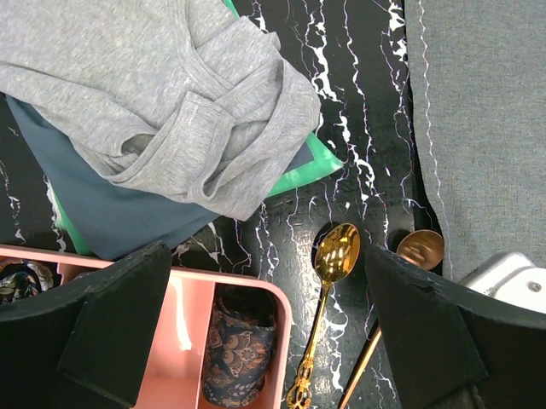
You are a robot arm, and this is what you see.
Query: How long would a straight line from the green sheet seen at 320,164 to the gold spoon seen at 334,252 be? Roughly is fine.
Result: roughly 9 cm
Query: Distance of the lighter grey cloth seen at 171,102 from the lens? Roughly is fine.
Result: roughly 29 cm
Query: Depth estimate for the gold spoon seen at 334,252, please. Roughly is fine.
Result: roughly 33 cm
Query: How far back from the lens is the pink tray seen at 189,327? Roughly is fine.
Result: roughly 33 cm
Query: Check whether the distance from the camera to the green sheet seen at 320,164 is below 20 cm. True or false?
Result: false
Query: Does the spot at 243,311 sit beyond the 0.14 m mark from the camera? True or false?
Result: true
